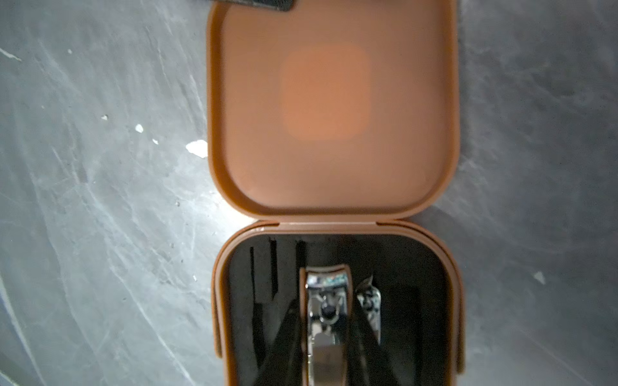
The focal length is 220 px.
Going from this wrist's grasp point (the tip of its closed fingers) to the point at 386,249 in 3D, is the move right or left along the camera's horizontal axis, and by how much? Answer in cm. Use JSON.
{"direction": "right", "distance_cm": 3.2}

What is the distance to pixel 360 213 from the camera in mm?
103

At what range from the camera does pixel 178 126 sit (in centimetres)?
11.4

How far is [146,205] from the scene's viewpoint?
12.1cm

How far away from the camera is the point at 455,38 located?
0.309 feet

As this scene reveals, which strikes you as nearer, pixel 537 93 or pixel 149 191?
pixel 537 93

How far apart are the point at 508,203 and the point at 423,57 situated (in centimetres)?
7.3

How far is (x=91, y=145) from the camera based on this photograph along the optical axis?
121 millimetres

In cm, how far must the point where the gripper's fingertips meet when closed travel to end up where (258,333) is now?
3.3

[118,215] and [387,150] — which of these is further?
[118,215]

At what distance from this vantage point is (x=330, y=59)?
9.9 centimetres

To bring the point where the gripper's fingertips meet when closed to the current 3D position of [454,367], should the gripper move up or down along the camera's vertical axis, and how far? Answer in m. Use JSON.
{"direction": "down", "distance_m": 0.028}

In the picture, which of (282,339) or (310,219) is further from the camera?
(310,219)

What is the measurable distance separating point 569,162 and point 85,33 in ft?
0.799

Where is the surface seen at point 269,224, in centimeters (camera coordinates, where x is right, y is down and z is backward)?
(-2.1, 1.5, -10.4)

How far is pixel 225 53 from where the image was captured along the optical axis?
0.343 feet

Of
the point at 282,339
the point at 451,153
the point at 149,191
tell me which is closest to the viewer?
the point at 282,339

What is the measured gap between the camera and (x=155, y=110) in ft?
0.376

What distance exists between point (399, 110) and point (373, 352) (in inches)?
3.46

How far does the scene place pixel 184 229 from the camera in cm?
11.9

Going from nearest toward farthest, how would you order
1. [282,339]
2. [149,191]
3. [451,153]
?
[282,339]
[451,153]
[149,191]

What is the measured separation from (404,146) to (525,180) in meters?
0.056

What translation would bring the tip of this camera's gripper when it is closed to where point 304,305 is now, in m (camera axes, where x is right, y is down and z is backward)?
(-0.004, -0.013, 0.019)

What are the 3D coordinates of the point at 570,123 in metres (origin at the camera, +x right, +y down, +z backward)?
(0.110, -0.027, -0.093)

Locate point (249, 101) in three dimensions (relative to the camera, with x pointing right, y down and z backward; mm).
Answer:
(-31, -40, -104)

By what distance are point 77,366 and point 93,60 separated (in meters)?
0.175

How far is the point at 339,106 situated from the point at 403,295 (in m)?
0.086
